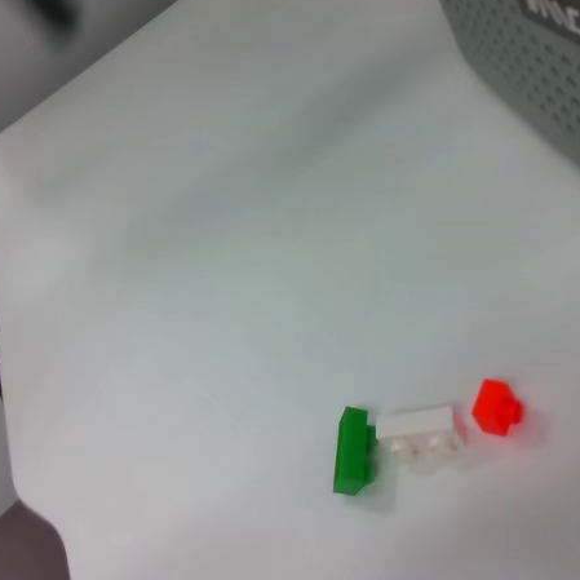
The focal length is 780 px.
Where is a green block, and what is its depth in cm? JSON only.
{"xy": [355, 437], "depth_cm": 31.4}
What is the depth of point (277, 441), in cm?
34.9
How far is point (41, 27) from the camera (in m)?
0.69
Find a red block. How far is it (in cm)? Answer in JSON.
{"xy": [496, 411], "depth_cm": 29.2}
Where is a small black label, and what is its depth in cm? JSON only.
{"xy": [557, 10], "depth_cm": 26.7}
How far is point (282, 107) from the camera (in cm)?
50.2
